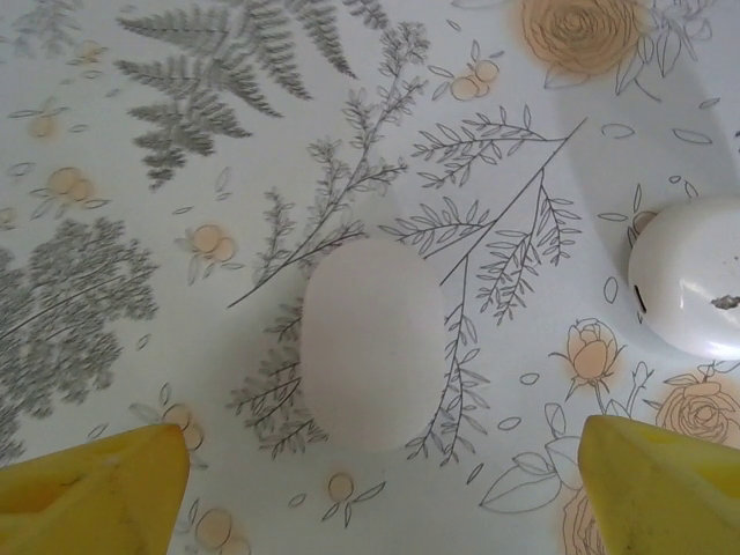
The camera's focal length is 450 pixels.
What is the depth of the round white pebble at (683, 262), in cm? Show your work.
Physical size ~ 4.4 cm
Edge pixels: (683, 202), (683, 350)
Apparent size = 350 - 202 = 148 px
Distance from the camera = focal length * physical size / apparent size = 450 * 4.4 / 148 = 13.4 cm
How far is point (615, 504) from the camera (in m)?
0.078
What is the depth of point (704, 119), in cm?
15.3
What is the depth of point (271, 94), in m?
0.164
